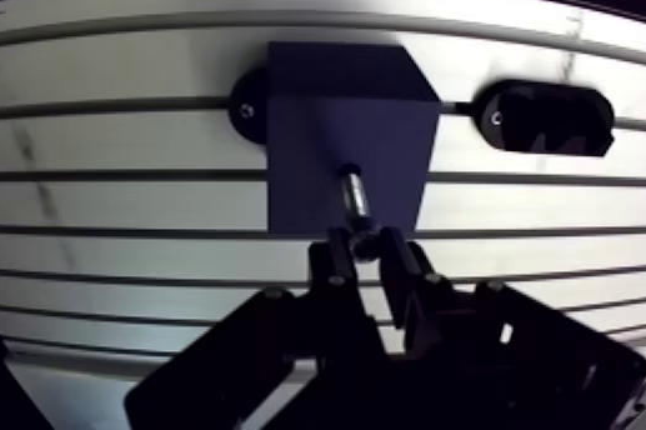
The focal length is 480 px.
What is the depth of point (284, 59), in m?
0.224
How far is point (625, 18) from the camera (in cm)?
22.5
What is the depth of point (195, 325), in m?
0.395
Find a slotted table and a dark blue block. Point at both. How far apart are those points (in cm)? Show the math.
Slotted table: pixel (64, 198), depth ≈ 31.3 cm
Dark blue block: pixel (345, 123), depth ≈ 19.8 cm
Difference in the image plane ≈ 18.0 cm
Depth difference = 31.3 − 19.8 = 11.5 cm
Distance = √(difference in the image plane² + depth difference²) = √(18.0² + 11.5²) = 21.4 cm
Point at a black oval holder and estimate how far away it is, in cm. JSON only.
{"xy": [546, 116], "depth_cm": 24.4}
